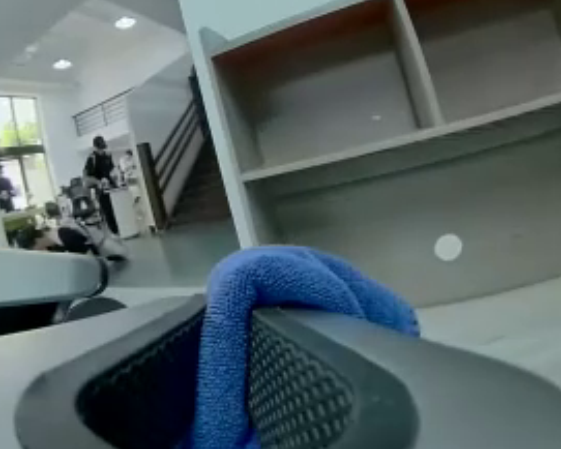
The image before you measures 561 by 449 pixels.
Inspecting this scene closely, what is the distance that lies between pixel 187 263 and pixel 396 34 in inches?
110.44

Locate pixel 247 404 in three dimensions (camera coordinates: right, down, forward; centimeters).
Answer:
(-1.0, 6.4, 10.8)

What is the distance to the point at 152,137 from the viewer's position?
4.024m

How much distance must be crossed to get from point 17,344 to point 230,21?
66.0 centimetres

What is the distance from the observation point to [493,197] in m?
0.536

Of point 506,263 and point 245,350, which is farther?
point 506,263

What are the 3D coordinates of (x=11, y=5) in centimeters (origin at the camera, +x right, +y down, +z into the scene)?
(-224.2, -170.5, 156.5)

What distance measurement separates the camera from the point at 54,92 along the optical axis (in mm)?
3427

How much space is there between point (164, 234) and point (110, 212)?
811mm

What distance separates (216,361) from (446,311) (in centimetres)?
59.9

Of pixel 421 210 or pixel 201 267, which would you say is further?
pixel 201 267

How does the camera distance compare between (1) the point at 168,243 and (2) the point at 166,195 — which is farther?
(2) the point at 166,195

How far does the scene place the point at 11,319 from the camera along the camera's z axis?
15.6cm

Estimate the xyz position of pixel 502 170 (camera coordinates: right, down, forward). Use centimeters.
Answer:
(40.1, -7.5, 51.6)

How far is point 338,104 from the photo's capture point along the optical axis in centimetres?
55.1

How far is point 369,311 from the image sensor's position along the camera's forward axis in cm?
11.6

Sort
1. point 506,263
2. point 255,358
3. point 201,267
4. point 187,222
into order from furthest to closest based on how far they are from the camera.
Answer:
point 187,222, point 201,267, point 506,263, point 255,358

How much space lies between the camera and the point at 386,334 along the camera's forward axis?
0.289 ft

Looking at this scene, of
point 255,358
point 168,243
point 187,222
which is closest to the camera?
point 255,358

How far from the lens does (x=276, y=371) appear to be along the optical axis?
0.310 feet

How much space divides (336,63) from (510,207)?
1.378 ft

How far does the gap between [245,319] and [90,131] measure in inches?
187.81

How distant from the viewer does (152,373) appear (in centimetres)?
8.1
